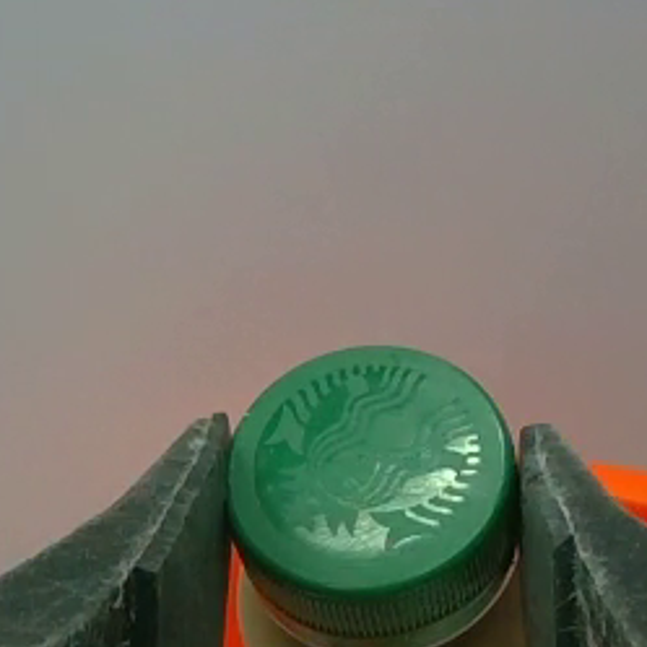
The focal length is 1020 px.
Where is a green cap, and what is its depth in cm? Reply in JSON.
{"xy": [372, 458], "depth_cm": 13.3}
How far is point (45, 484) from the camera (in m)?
0.490
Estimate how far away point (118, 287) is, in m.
0.470
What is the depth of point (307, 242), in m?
0.497
